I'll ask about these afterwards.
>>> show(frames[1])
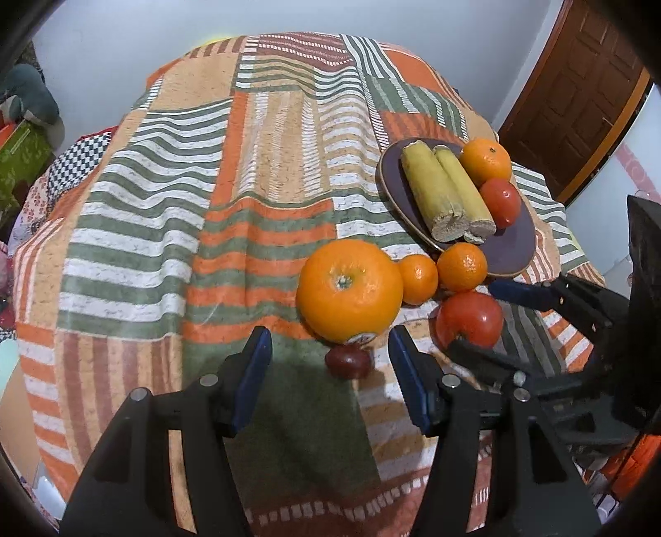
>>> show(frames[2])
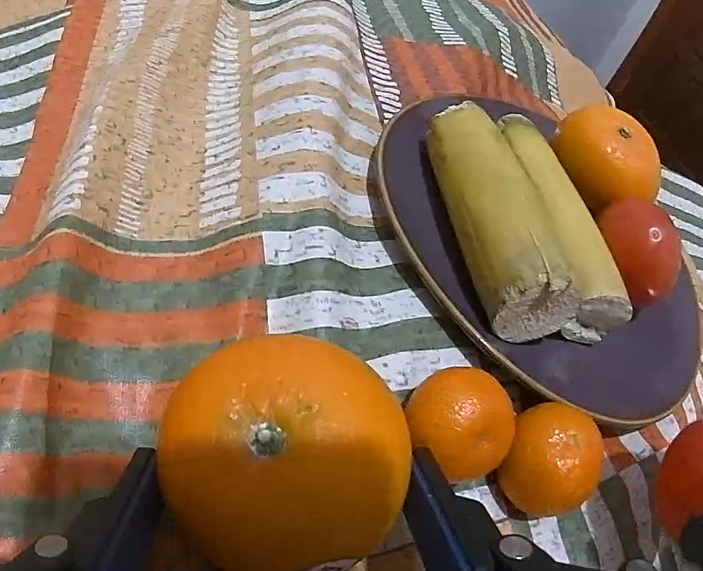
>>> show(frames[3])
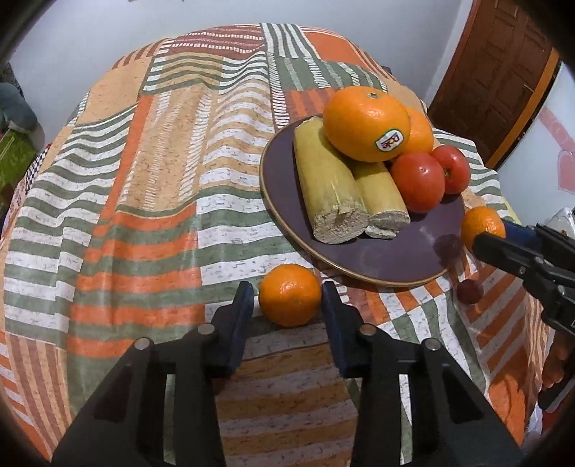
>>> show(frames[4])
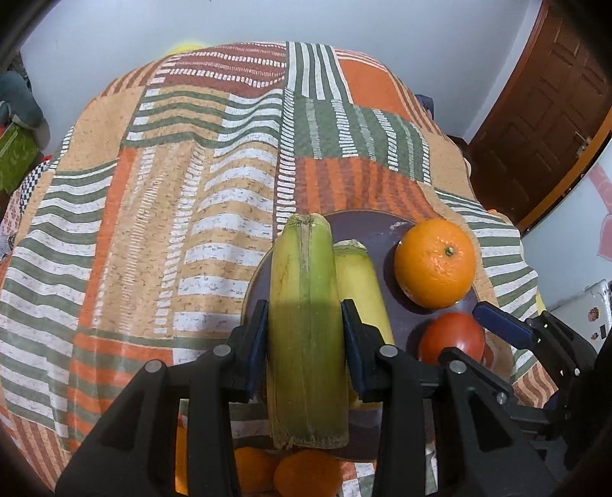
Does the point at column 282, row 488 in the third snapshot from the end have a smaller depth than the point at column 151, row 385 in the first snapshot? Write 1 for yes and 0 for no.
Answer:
1
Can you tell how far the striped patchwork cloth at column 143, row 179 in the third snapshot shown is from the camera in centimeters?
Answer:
15.8 centimeters.
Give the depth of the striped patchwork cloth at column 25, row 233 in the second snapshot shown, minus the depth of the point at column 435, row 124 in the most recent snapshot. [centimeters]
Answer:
-22.8 centimeters.
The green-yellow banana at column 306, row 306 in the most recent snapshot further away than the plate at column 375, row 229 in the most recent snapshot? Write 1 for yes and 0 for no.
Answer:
0
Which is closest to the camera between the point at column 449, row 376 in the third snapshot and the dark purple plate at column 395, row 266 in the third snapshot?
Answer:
The point at column 449, row 376 in the third snapshot.
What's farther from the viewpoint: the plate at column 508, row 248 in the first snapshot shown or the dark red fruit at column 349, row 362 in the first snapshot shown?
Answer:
The plate.
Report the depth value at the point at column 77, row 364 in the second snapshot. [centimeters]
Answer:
11.7 centimeters.
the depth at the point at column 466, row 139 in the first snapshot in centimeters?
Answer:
37.2 centimeters.
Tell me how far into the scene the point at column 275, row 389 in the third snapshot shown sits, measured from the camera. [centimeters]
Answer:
10.0 centimeters.
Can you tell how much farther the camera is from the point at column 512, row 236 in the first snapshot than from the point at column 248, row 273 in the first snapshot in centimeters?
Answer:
6.1 centimeters.
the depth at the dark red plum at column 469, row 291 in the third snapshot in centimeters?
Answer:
12.2 centimeters.
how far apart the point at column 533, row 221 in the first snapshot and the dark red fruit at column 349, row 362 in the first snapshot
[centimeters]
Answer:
30.2 centimeters.
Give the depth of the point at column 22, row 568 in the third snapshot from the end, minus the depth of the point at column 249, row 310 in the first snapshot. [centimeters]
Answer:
-10.2 centimeters.
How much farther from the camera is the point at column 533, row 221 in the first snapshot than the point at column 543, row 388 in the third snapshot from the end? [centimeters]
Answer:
10.9 centimeters.
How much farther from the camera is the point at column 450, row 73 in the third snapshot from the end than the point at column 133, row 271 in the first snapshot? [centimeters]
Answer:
13.5 centimeters.
